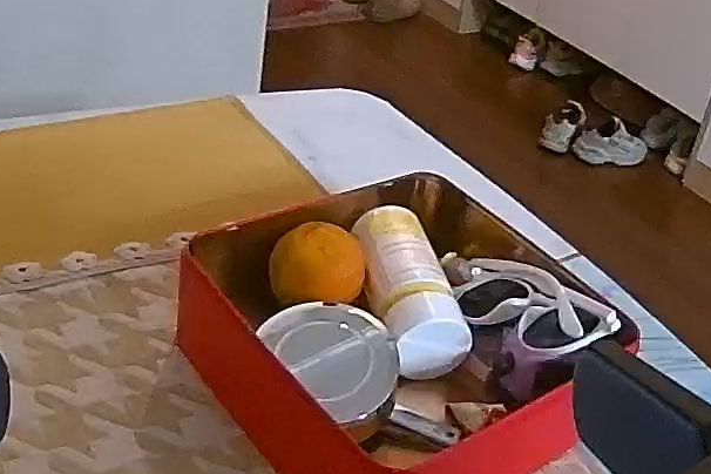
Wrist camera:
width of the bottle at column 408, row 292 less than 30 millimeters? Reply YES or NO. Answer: NO
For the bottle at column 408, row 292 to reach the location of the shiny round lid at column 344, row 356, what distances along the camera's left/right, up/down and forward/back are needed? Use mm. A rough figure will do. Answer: left 36, down 25, back 37
